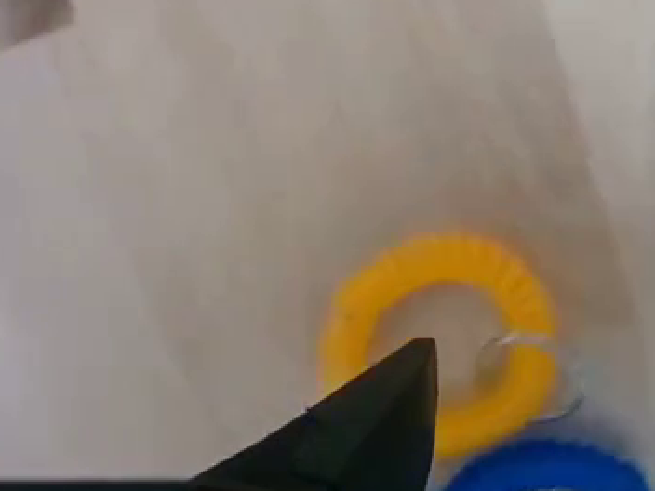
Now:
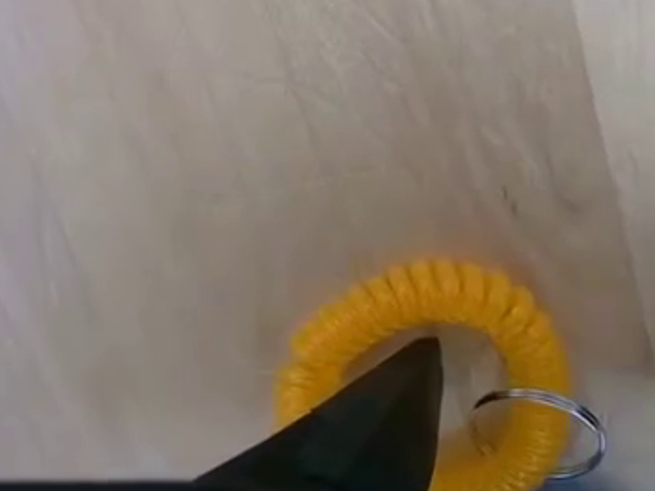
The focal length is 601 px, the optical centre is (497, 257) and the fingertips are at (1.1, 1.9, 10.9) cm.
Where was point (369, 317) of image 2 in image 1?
[394, 279]
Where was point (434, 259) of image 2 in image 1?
[448, 233]
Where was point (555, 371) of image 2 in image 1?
[545, 323]
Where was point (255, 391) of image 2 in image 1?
[305, 342]
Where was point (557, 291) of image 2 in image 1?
[549, 255]
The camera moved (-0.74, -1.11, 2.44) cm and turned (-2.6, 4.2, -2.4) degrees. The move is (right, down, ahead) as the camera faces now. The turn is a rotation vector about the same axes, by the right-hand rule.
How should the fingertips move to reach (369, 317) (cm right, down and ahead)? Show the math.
In image 1: (394, 279)
Lens distortion: small
Corrected for the turn = (394, 279) rotated by (2.6, -4.2, 2.4) degrees = (348, 247)
Parallax in y = 247 - 317 = -70 px
Pixels from centre = 247 - 257 = -10 px
Depth = (focal length * move down - pixels from centre * move ahead) / parallax = (601 * (-1.11) - (-10) * 2.44) / (-70) = (-667.11 - (-24.4)) / (-70) = -642.71 / (-70) = 9.2 cm
Right of the camera = (x - centre x) * depth / focal length = (369 - 497) * 9.2 / 601 = -2.0 cm
Down from the camera = (y - centre y) * depth / focal length = (317 - 257) * 9.2 / 601 = 0.9 cm
From the fingertips = (right, down, depth) - fingertips = (-2.0, 0.9, 9.2) - (1.1, 1.9, 10.9) = (-3.1, -1.0, -1.7) cm
Is that point where the fingertips would close? maybe
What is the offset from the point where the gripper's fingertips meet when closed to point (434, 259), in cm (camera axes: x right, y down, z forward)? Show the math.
In image 1: (448, 233)
Lens distortion: small
Corrected for the turn = (448, 233) rotated by (2.6, -4.2, 2.4) degrees = (405, 202)
Parallax in y = 202 - 259 = -57 px
Pixels from centre = 202 - 257 = -55 px
Depth = (focal length * move down - pixels from centre * move ahead) / parallax = (601 * (-1.11) - (-55) * 2.44) / (-57) = (-667.11 - (-134.2)) / (-57) = -532.91 / (-57) = 9.3 cm
Right of the camera = (x - centre x) * depth / focal length = (434 - 497) * 9.3 / 601 = -1.0 cm
Down from the camera = (y - centre y) * depth / focal length = (259 - 257) * 9.3 / 601 = 0.0 cm
From the fingertips = (right, down, depth) - fingertips = (-1.0, 0.0, 9.3) - (1.1, 1.9, 10.9) = (-2.1, -1.9, -1.6) cm
Is that point where the fingertips would close? no
